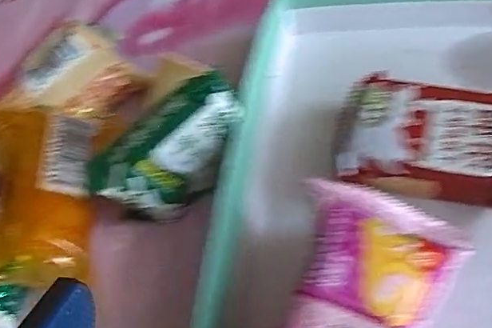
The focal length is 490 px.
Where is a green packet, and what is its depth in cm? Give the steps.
Position in the image: (163, 160)
Opposite edges: (117, 202), (236, 101)
Size in pixels = sqrt((236 - 117)^2 + (202 - 101)^2) = 156 px
Actual size: about 6.4 cm
Distance from the camera = focal length * actual size / size in pixels = 490 * 6.4 / 156 = 20.1 cm
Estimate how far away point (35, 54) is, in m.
0.288
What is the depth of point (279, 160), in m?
0.219
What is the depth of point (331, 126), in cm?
22.4
